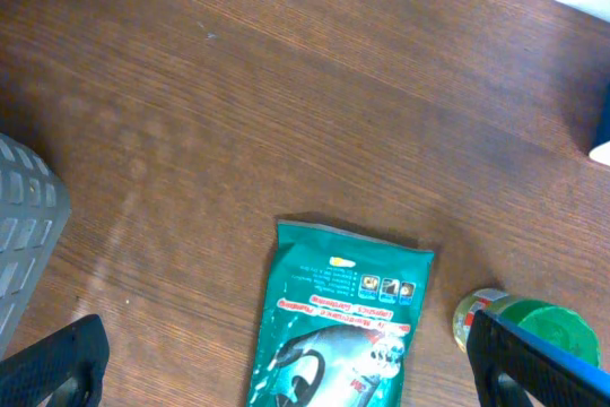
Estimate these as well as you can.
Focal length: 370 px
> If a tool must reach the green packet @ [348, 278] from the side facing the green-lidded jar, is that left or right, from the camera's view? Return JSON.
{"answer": "right"}
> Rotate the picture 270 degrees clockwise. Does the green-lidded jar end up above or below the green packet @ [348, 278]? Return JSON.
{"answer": "above"}
